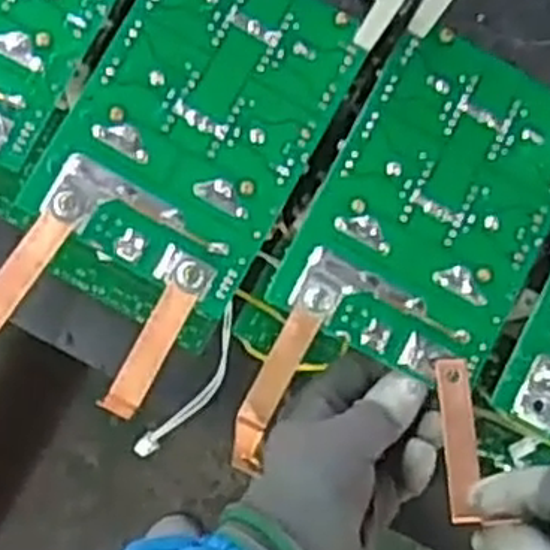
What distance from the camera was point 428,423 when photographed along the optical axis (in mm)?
480

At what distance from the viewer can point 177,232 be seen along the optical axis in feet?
1.521

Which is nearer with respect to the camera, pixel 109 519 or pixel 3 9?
pixel 3 9

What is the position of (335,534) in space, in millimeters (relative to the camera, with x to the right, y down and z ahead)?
(28, 119, 440)

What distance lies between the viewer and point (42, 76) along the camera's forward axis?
0.462 metres

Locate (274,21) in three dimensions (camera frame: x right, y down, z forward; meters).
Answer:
(0.000, -0.126, 0.481)

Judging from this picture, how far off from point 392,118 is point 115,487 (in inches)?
36.05

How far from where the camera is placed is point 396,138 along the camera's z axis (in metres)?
0.482

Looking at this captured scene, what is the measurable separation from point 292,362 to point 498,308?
0.106 m

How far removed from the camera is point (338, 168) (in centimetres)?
47.5

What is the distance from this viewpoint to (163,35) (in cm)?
47.2

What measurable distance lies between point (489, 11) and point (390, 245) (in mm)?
239

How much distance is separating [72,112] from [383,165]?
154 mm

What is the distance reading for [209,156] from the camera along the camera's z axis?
1.543ft

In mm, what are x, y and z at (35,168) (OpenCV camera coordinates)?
(-115, -51, 458)

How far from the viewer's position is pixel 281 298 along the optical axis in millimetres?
469

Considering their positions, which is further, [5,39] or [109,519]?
[109,519]

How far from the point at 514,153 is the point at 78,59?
222mm

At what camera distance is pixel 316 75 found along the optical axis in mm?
482

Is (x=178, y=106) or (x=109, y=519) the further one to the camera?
(x=109, y=519)

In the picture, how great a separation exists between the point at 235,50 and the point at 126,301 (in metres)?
0.158
